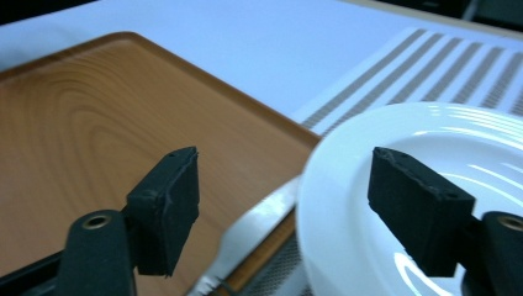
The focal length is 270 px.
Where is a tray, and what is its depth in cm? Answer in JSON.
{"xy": [107, 104], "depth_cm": 27.8}
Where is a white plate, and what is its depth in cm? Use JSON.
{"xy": [464, 139], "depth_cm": 19.3}
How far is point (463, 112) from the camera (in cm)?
20.1
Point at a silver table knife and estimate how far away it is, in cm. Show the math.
Pixel: (249, 231)
Edge pixels: (232, 225), (255, 247)
Span in pixels = √((255 - 232)² + (247 - 225)²) = 32 px
Physical span ≈ 2.1 cm
Distance = focal length × physical span / span in pixels = 270 × 2.1 / 32 = 17.7 cm
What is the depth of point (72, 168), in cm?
21.9
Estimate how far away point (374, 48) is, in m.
0.344
